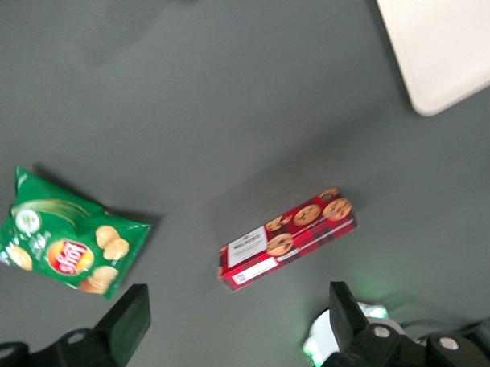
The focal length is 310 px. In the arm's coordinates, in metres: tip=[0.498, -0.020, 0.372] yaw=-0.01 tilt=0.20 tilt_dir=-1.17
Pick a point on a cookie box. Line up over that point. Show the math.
Cookie box: pixel (288, 238)
Spot straight below the gripper: (232, 140)
Error right in the image ≈ 0.080 m
Error up in the image ≈ -0.142 m
Image right, in the arm's axes = (cos(yaw), sin(yaw)) = (cos(-0.01), sin(-0.01)) = (1.000, -0.010)
Image up, in the arm's axes = (-sin(yaw), cos(yaw)) = (0.010, 1.000)
Move = error right · image right + error up · image up = 0.080 · (1.000, -0.010) + (-0.142) · (0.010, 1.000) = (0.079, -0.143) m
Target = tip + move = (0.498, -0.020) + (0.079, -0.143) = (0.577, -0.163) m
Length of the move = √(0.079² + (-0.143)²) = 0.163 m
Lined up before moving (within 0.02 m)? 0.163 ≥ 0.02, so no
